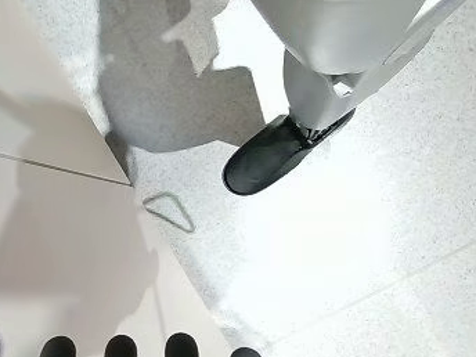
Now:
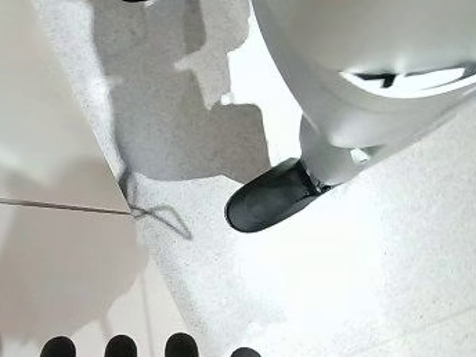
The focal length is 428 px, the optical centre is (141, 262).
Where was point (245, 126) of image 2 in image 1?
[234, 90]
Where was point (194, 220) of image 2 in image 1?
[193, 188]
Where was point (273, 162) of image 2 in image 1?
[265, 121]
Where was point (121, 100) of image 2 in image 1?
[110, 78]
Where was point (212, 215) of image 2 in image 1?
[210, 181]
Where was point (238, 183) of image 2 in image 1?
[233, 146]
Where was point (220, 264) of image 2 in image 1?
[223, 228]
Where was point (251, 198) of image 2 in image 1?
[247, 159]
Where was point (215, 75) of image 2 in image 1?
[199, 43]
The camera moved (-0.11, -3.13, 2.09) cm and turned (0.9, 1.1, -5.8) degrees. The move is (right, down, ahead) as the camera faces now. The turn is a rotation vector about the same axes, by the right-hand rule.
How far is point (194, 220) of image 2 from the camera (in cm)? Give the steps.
Same point in image 1: (193, 188)
Lens distortion: small
Without the rotation = (193, 188) rotated by (-0.9, -1.1, 5.8) degrees = (191, 200)
Shift in y = 200 - 220 = -20 px
Pixels from centre = 200 - 262 = -62 px
Depth = (focal length · move down - pixels from centre · move ahead) / shift = (428 · (-3.13) - (-62) · 2.09) / (-20) = (-1339.64 - (-129.58)) / (-20) = -1210.06 / (-20) = 60.5 cm
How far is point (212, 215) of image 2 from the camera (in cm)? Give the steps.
Same point in image 1: (210, 181)
Lens distortion: small
Without the rotation = (210, 181) rotated by (-0.9, -1.1, 5.8) degrees = (209, 195)
Shift in y = 195 - 215 = -20 px
Pixels from centre = 195 - 262 = -67 px
Depth = (focal length · move down - pixels from centre · move ahead) / shift = (428 · (-3.13) - (-67) · 2.09) / (-20) = (-1339.64 - (-140.03)) / (-20) = -1199.61 / (-20) = 60.0 cm
